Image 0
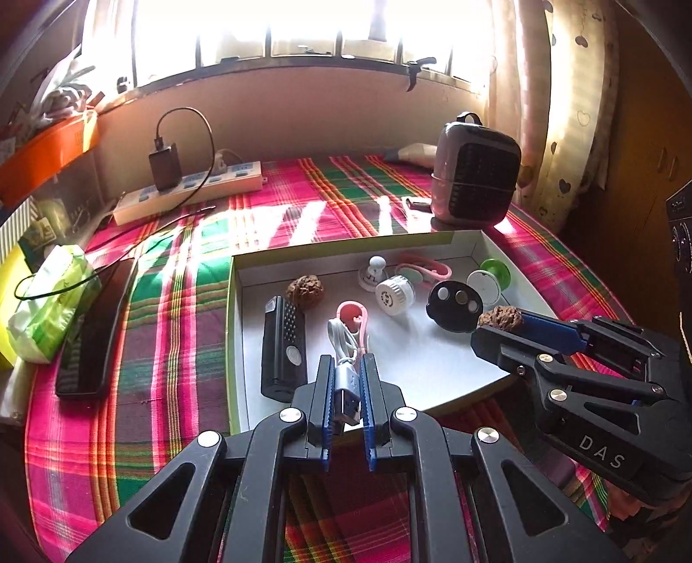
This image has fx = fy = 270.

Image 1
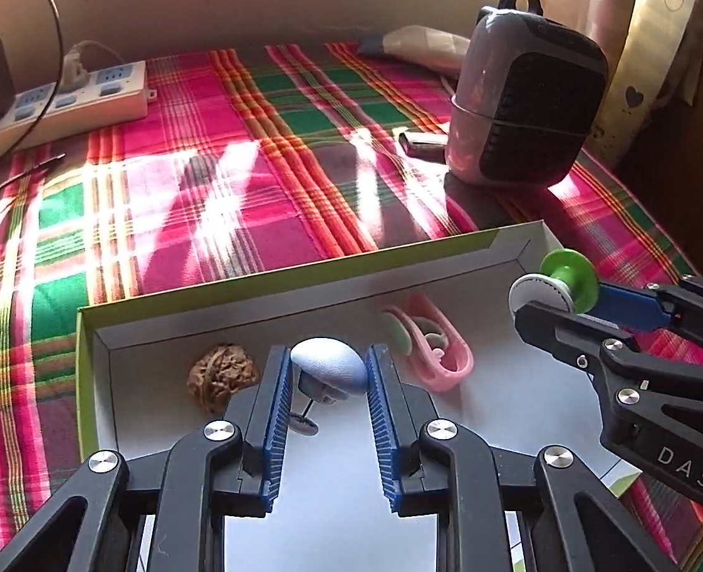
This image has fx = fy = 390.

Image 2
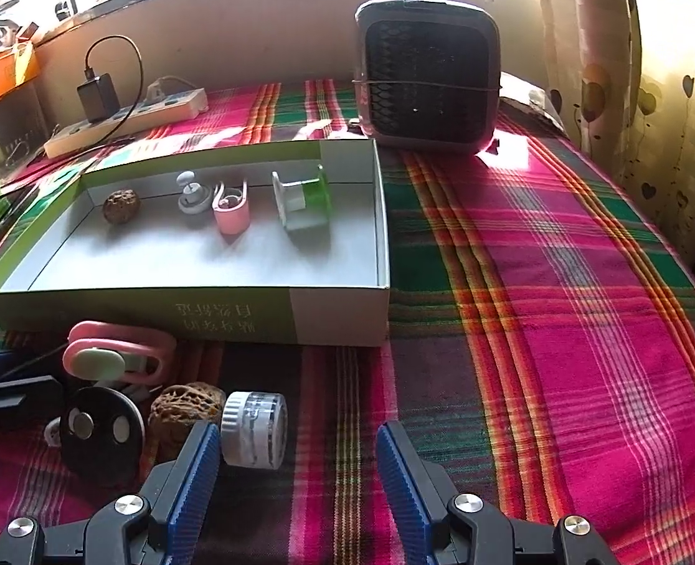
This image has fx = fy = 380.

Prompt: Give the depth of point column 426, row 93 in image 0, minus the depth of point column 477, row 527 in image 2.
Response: 40.5 centimetres

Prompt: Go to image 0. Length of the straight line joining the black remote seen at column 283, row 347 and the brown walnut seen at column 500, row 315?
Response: 12.7 centimetres

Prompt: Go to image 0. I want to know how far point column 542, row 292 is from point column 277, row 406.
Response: 29.3 centimetres

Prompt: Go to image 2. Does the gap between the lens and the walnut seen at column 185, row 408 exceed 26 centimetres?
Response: no

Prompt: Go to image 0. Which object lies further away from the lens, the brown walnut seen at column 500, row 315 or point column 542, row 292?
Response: point column 542, row 292

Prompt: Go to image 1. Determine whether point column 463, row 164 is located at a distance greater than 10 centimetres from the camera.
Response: yes

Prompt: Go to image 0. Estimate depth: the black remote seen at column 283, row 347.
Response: 15.2 centimetres

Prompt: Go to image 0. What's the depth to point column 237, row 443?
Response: 6.9 centimetres

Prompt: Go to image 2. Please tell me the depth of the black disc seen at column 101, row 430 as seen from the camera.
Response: 11.5 centimetres

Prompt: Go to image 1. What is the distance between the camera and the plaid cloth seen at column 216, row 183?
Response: 22.8 centimetres

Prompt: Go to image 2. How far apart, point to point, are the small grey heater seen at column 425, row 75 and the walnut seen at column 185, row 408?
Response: 27.8 centimetres

